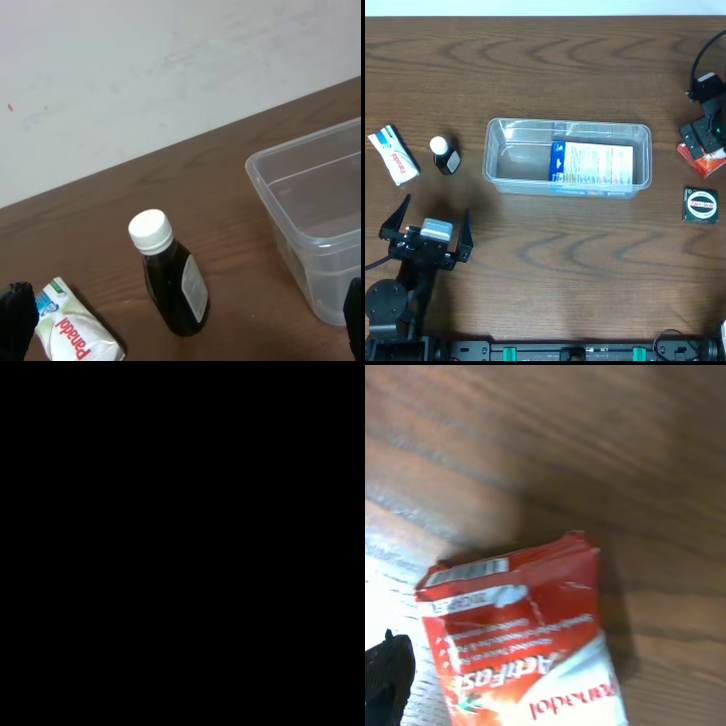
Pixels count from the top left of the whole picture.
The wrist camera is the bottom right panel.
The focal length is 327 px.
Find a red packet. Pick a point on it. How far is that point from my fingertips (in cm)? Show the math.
Where the fingertips would meet: pixel (572, 663), depth ≈ 9.5 cm
Red packet: pixel (526, 636), depth ≈ 12.0 cm
Ahead = object depth - fingertip depth = 12.0 - 9.5 = 2.5 cm
Right of the fingertips ≈ -1.7 cm
Down from the fingertips ≈ -0.1 cm
Distance = √(ahead² + right² + down²) = √(2.5² + (-1.7)² + (-0.1)²) = 3.0 cm
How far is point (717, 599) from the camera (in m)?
0.174
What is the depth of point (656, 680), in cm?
17.5
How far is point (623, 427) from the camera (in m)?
0.150
